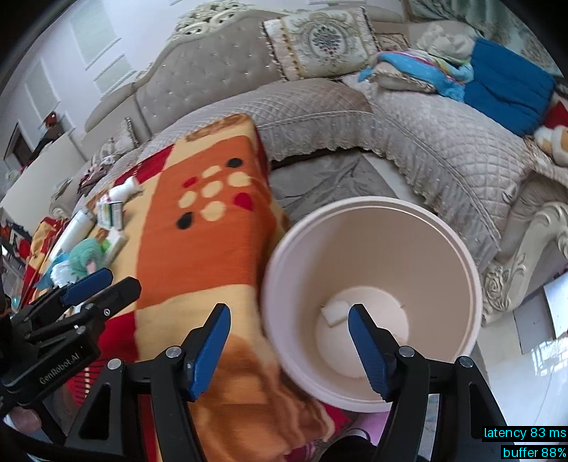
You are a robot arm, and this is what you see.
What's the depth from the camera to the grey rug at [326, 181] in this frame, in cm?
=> 98
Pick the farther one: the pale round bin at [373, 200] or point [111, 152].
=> point [111, 152]
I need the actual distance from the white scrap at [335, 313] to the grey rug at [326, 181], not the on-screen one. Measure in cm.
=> 72
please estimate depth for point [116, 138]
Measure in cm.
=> 120
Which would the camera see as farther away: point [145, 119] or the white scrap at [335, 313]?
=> point [145, 119]
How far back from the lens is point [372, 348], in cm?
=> 8
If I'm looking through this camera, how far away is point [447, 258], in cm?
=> 23
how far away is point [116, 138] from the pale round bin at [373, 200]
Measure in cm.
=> 196
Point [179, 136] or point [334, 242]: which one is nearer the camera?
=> point [334, 242]
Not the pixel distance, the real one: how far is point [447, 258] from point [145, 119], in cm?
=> 199
